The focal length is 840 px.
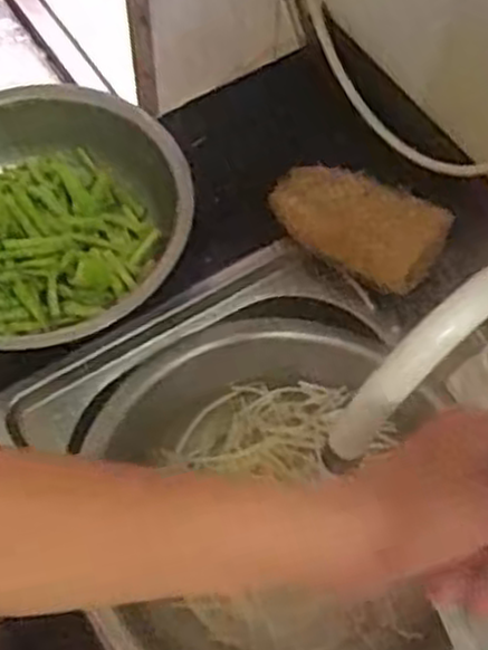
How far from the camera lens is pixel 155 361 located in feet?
2.426

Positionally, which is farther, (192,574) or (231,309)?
(231,309)

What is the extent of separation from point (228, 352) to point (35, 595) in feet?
1.249

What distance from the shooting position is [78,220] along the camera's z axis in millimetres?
751

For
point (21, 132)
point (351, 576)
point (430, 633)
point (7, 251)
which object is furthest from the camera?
point (21, 132)

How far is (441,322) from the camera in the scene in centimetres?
43.7

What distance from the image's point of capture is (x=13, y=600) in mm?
374

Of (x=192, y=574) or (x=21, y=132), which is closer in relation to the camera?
(x=192, y=574)

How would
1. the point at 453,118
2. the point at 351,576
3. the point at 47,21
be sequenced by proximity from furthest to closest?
the point at 47,21, the point at 453,118, the point at 351,576

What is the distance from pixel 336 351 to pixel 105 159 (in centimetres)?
28.1

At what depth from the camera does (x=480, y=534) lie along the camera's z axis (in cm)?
35.5

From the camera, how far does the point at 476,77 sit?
109.3 centimetres

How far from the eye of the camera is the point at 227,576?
0.362 m

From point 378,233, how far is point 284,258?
0.096 metres

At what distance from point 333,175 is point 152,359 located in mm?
226

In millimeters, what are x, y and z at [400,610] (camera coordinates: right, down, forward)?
(122, 224, 658)

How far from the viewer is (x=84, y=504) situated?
1.172 ft

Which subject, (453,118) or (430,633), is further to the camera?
(453,118)

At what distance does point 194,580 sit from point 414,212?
16.97 inches

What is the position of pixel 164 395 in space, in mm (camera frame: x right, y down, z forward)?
(-71, 64, 749)

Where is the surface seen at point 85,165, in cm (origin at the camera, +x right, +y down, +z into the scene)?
(-15.0, -15.0, 79.3)

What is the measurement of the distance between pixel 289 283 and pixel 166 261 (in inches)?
4.71

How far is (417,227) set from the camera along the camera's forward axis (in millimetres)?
701
